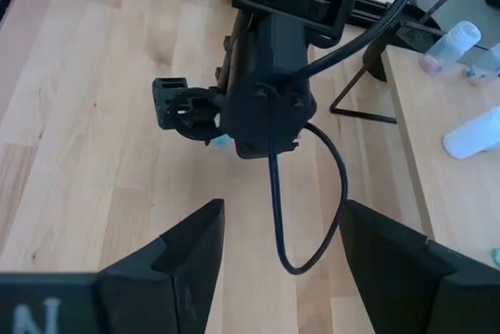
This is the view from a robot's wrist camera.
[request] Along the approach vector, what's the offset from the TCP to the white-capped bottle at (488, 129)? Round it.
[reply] 21 centimeters
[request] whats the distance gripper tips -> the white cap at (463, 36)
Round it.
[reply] 39 centimeters
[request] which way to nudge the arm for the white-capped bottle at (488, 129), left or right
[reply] Right
